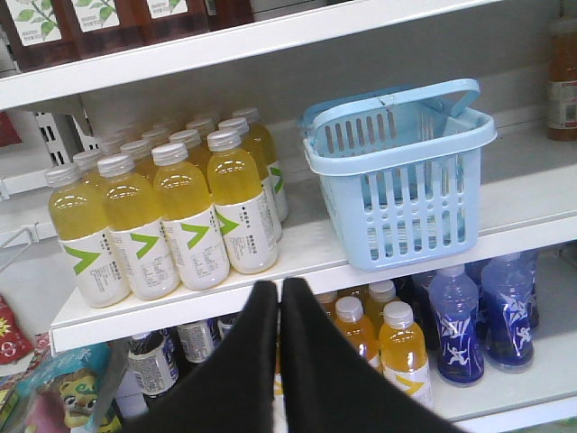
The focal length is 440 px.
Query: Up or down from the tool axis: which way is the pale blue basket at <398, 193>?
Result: down
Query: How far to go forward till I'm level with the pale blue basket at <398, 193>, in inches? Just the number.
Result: 13.7
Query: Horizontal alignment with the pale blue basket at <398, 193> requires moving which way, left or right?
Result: right
